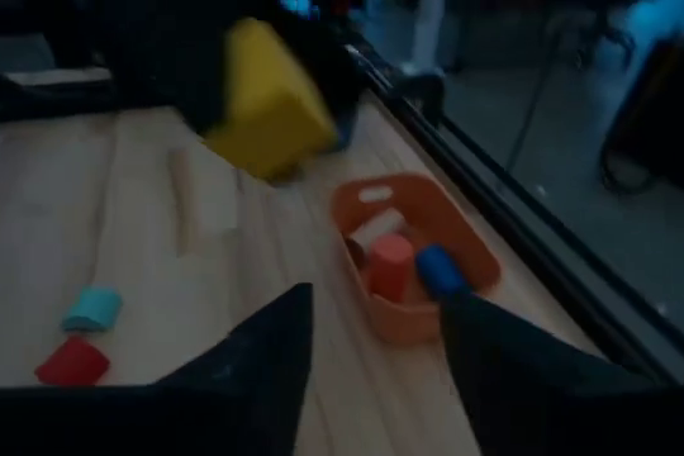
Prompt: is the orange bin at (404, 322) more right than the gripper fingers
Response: yes

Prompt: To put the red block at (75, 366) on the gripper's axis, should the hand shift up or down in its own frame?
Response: down

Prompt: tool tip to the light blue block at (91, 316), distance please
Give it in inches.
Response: about 11.5 in

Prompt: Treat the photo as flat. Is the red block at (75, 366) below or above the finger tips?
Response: below

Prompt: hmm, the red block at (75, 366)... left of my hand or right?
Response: left

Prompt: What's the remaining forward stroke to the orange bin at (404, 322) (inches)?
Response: about 6.2 in

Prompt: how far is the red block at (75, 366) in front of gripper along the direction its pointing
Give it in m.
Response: about 0.135 m

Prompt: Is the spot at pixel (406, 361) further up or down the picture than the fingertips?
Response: down

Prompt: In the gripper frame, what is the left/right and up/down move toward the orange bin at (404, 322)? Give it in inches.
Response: right: 1.3 in; down: 4.3 in

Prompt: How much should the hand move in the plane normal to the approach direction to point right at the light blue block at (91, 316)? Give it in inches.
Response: left: 8.0 in; down: 4.6 in

